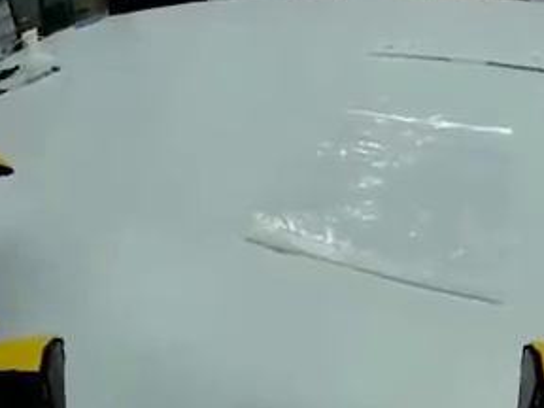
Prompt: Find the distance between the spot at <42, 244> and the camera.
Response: approximately 30.5 centimetres

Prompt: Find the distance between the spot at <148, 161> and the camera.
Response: approximately 39.4 centimetres

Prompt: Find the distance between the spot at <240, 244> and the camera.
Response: approximately 27.7 centimetres

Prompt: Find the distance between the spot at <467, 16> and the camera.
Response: approximately 71.9 centimetres

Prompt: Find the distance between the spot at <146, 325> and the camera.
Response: approximately 22.8 centimetres

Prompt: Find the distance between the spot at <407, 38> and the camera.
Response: approximately 61.7 centimetres

